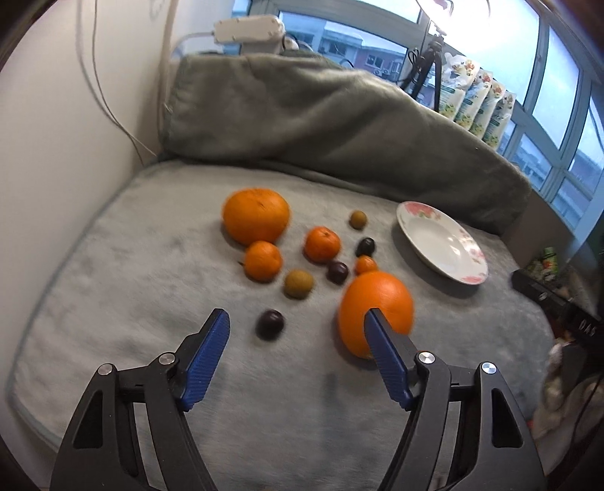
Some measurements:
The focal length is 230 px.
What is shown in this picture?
A two-fingered gripper reaches over a grey cloth surface scattered with orange, brown and dark round fruit-like items and a white plate, with windows behind.

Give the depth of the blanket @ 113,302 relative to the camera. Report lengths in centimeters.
15.5 cm

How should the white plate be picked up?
Grip it gently by the rim and keep it level, since it may be breakable.

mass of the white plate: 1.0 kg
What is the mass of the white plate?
The white plate has a mass of 1.0 kg.

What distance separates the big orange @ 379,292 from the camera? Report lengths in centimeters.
16.3 cm

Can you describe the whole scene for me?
Grey fabric covers a work surface and is draped over a raised part at the back, next to a pale wall. Several round items in orange, brown and near-black lie on it beside a white plate with a reddish pattern on its rim. Large windows behind let in daylight and show buildings outside, while black gripper arms with blue pads reach in from the front.

